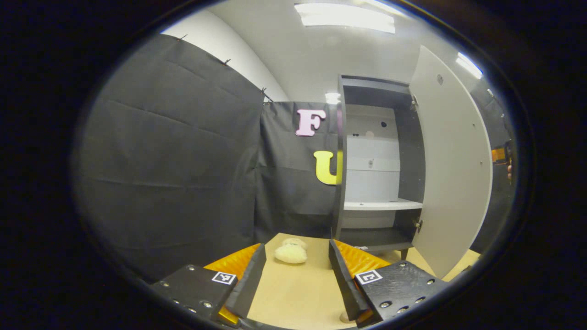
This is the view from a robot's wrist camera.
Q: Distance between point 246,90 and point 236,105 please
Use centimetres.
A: 26.8 cm
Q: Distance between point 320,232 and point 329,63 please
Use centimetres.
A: 258.5 cm
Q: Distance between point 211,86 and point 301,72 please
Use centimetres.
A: 191.2 cm
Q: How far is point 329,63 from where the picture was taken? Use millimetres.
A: 1732 mm
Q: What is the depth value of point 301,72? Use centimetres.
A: 210.4 cm
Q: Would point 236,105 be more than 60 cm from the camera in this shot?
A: yes
